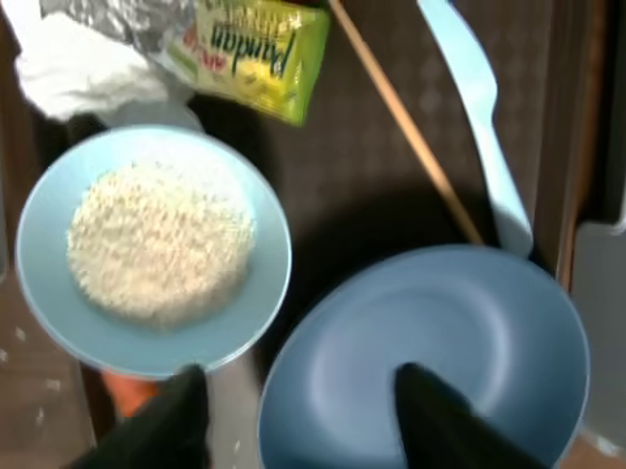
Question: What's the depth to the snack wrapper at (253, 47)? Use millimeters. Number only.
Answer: 209

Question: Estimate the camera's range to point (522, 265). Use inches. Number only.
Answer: 9.0

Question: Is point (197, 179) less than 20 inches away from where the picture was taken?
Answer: yes

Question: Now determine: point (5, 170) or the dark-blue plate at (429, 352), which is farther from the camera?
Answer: dark-blue plate at (429, 352)

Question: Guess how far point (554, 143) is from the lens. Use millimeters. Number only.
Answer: 262

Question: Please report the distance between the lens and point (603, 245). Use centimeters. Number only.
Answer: 26.6

